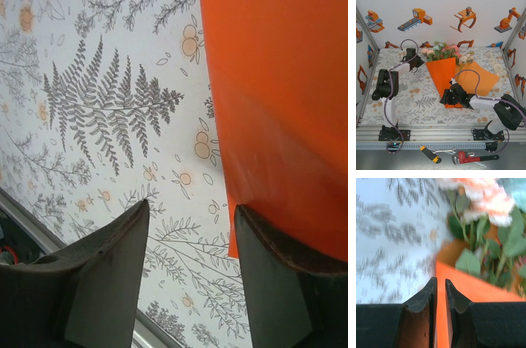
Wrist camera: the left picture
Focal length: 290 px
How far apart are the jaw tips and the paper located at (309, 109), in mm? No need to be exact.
75
